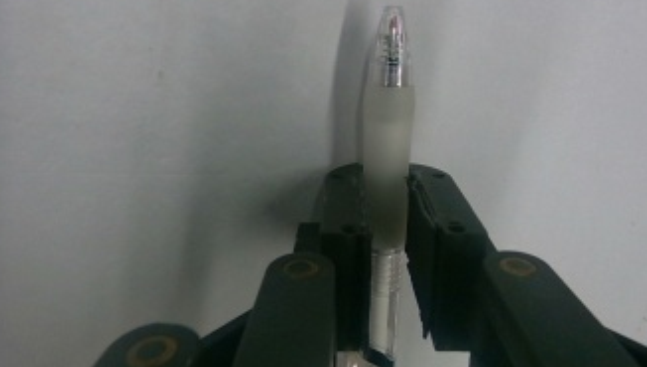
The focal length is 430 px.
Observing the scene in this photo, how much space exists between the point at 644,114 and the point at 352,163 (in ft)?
0.39

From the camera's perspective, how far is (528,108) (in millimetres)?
123

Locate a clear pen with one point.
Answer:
[386,125]

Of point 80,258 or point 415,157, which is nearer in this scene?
point 80,258

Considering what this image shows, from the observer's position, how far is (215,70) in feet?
0.29

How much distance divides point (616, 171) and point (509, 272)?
0.359ft

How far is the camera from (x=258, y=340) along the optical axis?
0.06 meters

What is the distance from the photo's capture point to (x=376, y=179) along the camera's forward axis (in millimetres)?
88

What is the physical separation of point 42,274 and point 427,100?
0.315 ft

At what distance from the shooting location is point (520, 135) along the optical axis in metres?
0.12

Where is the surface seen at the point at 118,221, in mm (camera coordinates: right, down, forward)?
(-43, 8, 94)

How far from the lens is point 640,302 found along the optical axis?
0.18 meters

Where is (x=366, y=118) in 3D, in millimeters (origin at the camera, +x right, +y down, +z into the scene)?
(9, -14, 89)

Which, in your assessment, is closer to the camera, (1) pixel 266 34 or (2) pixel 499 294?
(2) pixel 499 294

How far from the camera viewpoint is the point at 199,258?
0.10 meters

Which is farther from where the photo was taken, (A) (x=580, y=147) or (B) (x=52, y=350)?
(A) (x=580, y=147)

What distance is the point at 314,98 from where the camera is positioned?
0.10 metres

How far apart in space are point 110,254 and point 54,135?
2.8 centimetres
